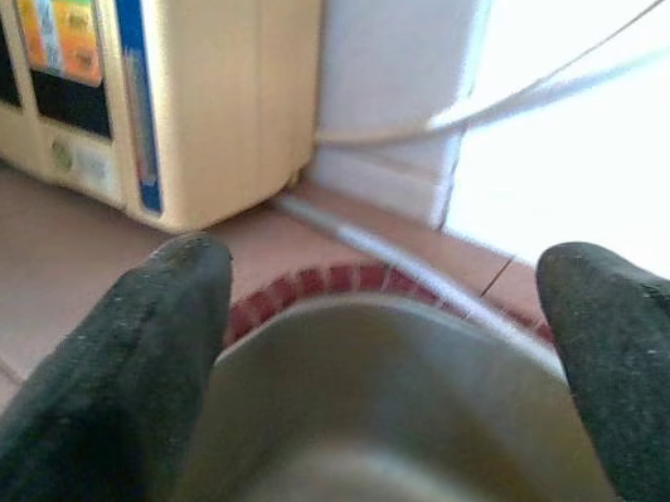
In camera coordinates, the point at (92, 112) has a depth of 0.28 m.
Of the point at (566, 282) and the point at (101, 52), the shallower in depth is the point at (566, 282).
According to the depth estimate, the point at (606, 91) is 0.28 m from the camera.
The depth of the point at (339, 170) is 0.41 m.
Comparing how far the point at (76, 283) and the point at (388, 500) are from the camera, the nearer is the point at (76, 283).
